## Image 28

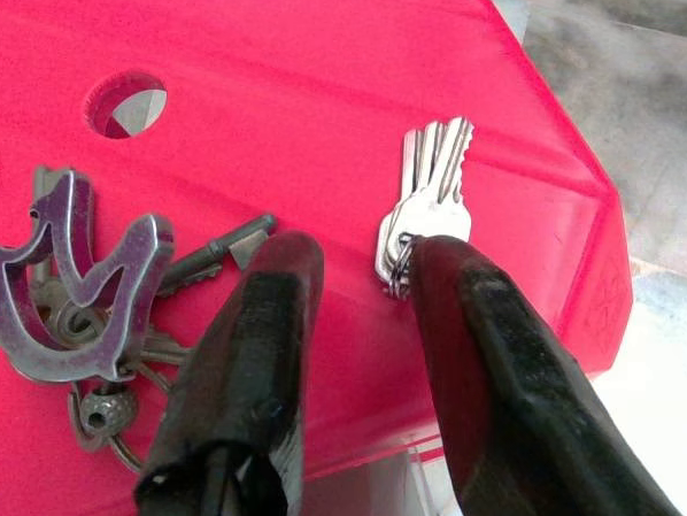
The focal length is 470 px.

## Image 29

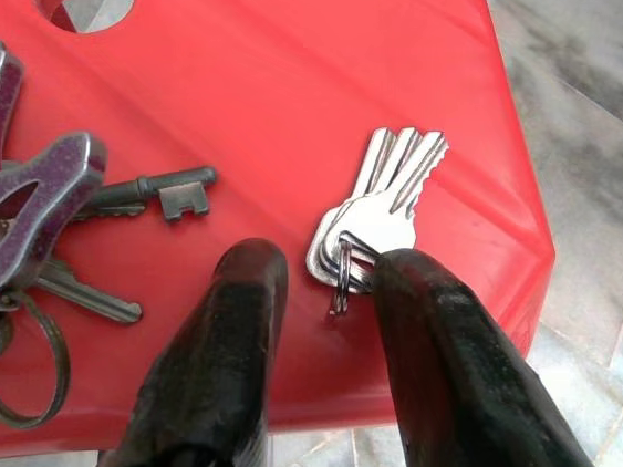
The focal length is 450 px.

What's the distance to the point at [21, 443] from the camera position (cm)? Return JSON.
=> {"value_cm": 9.5}
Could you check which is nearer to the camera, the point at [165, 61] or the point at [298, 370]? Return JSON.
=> {"value": "point at [298, 370]"}
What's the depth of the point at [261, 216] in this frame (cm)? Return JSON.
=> {"value_cm": 11.8}
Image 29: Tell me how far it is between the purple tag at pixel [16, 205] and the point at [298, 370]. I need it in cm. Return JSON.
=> {"value_cm": 7.2}
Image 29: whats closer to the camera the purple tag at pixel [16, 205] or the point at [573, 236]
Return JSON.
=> {"value": "purple tag at pixel [16, 205]"}
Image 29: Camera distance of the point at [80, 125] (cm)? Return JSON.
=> {"value_cm": 12.2}
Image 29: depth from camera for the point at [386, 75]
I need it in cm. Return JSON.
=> {"value_cm": 13.9}
